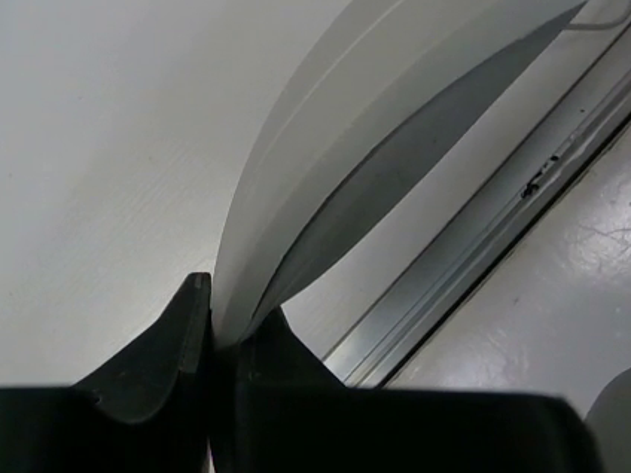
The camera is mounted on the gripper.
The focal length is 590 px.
Q1. From the camera, how far is the headband at (405, 57)?
A1. 0.080 m.

Q2. Measure how far pixel (27, 64) and the headband at (405, 57) are from each other.
A2. 0.421 m.

Q3. Give the depth of pixel (55, 73) relative to the camera.
A3. 0.416 m.

Q4. Estimate the camera's range to pixel (334, 116).
A4. 0.085 m.

